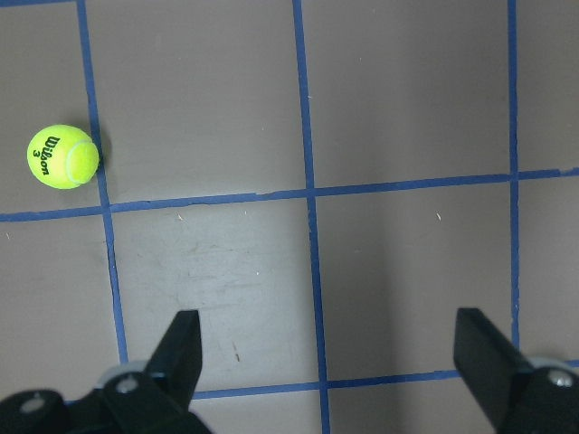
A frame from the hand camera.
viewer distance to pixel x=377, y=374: 0.521 meters
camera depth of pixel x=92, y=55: 0.471 meters
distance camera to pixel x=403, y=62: 0.480 meters
